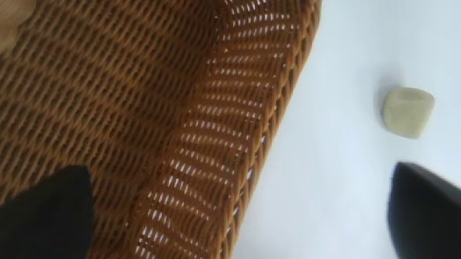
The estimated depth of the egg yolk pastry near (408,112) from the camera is 51 cm.
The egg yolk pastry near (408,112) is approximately 5 cm in width.
